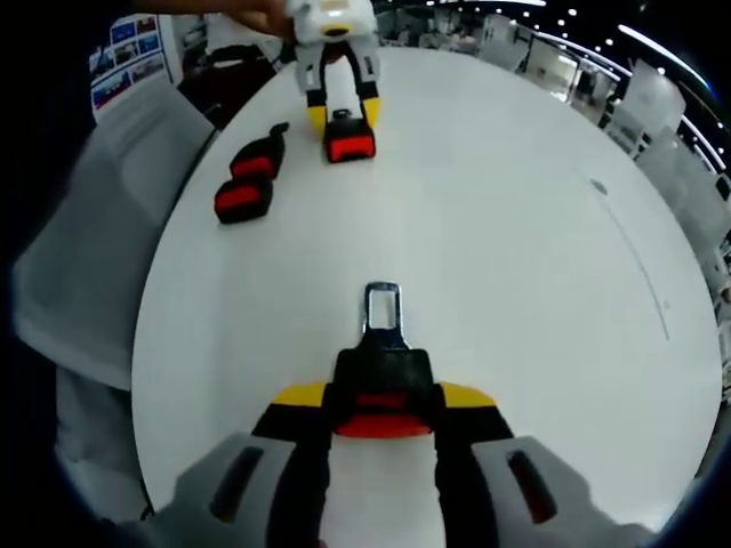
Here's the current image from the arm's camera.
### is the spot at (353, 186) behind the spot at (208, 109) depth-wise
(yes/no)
no

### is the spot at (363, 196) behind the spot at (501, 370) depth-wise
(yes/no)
yes

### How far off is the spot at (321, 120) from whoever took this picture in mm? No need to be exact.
about 225mm

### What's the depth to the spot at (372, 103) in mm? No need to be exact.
about 222mm

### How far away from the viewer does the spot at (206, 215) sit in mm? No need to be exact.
about 204mm

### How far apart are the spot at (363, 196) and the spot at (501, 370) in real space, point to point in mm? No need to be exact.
about 175mm

